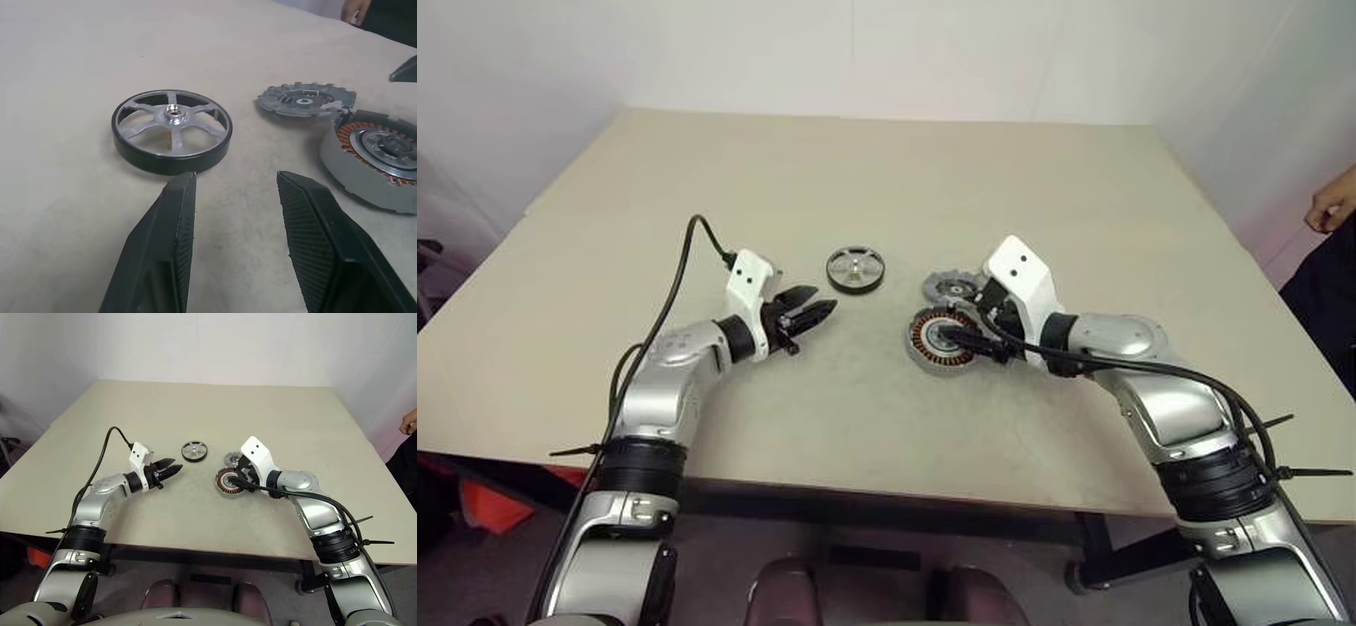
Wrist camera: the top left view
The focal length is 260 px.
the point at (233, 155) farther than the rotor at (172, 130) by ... 27 mm.
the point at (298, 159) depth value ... 202 mm.
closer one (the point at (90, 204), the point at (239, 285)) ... The point at (239, 285).
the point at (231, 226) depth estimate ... 148 mm.
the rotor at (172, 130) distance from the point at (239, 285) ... 98 mm.
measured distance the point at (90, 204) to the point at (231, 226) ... 82 mm.
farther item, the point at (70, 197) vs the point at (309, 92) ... The point at (309, 92).
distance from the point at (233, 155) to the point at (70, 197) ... 112 mm.
